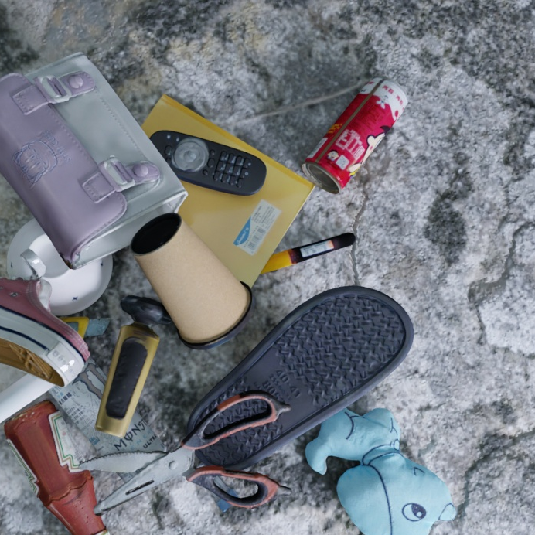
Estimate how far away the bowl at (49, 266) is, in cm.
76.6
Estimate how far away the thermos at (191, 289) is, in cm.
72.7
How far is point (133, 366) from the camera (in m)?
0.70
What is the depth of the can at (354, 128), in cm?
79.7
